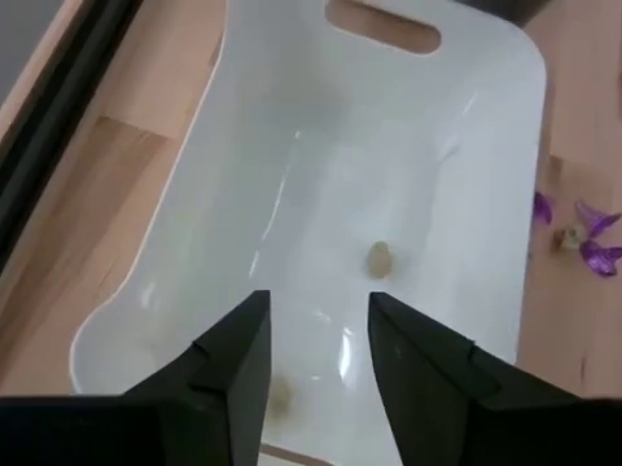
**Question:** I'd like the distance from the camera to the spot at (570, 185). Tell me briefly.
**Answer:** Looks like 26.8 centimetres.

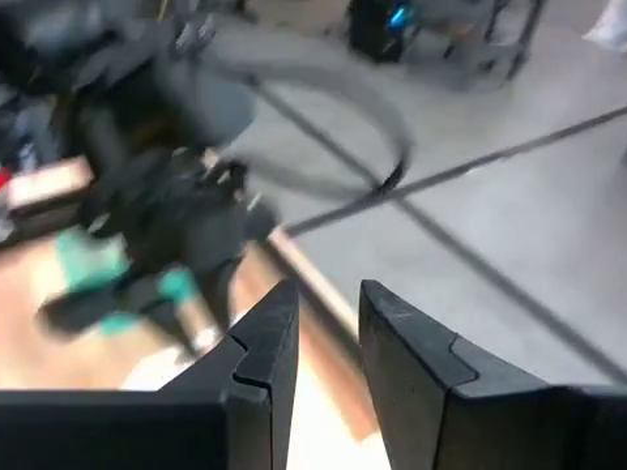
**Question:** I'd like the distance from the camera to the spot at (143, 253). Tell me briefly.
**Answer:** Looks like 28.3 centimetres.

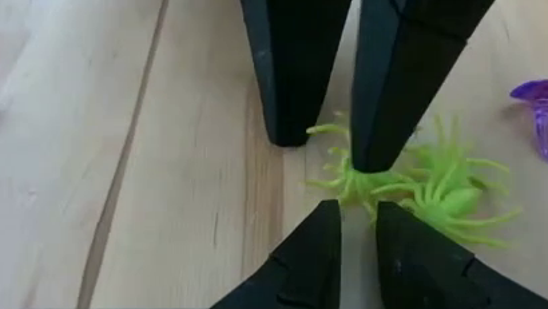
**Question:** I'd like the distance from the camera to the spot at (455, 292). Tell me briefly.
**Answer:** Looks like 6.1 centimetres.

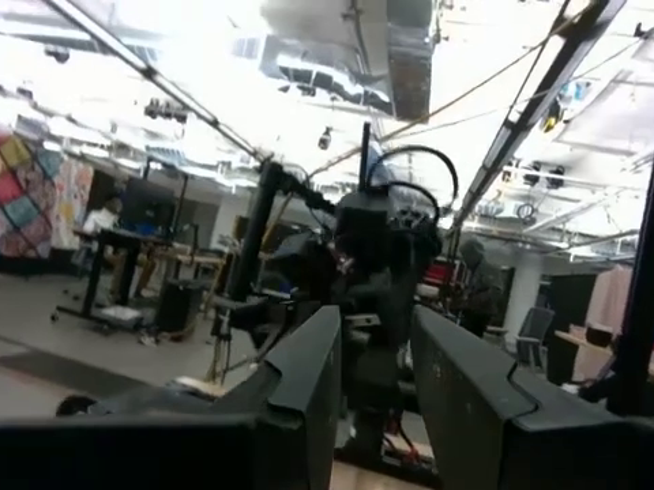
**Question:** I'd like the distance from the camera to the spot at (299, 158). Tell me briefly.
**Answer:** Looks like 526.8 centimetres.

